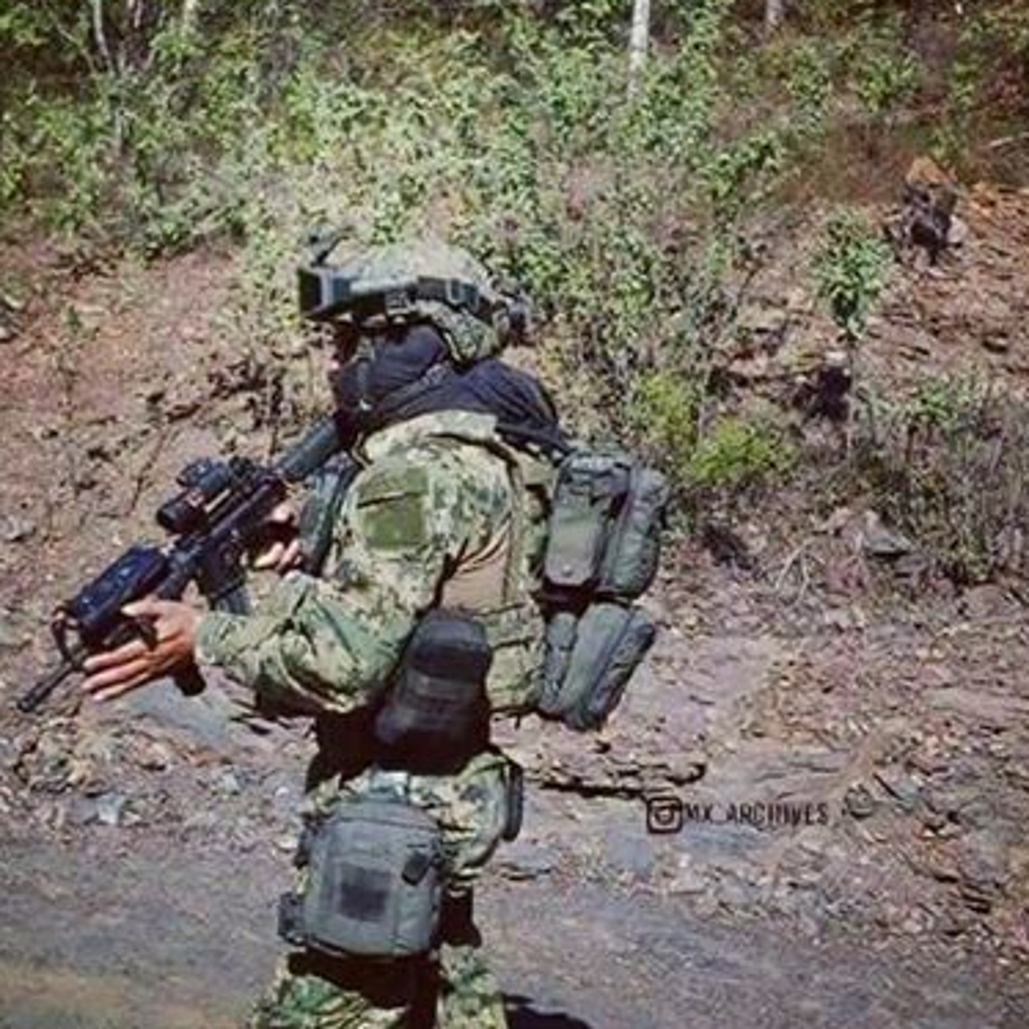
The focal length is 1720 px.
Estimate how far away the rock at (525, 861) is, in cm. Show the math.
Endpoints: (497, 866), (553, 860)
Physical span: about 19.2 cm
Span in pixels = sqrt((553 - 497)^2 + (866 - 860)^2) = 56 px
Distance = focal length * physical span / span in pixels = 1720 * 19.2 / 56 = 589.7 cm
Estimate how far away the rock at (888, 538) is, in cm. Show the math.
Endpoints: (862, 515), (910, 553)
Physical span: about 25.6 cm
Span in pixels = sqrt((910 - 862)^2 + (553 - 515)^2) = 61 px
Distance = focal length * physical span / span in pixels = 1720 * 25.6 / 61 = 721.8 cm
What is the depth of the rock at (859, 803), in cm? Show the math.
Endpoints: (861, 782), (861, 820)
Physical span: about 13.5 cm
Span in pixels = 820 - 782 = 38 px
Distance = focal length * physical span / span in pixels = 1720 * 13.5 / 38 = 611.1 cm
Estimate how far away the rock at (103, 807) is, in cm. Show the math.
Endpoints: (70, 807), (128, 809)
Physical span: about 20.9 cm
Span in pixels = sqrt((128 - 70)^2 + (809 - 807)^2) = 58 px
Distance = focal length * physical span / span in pixels = 1720 * 20.9 / 58 = 619.8 cm
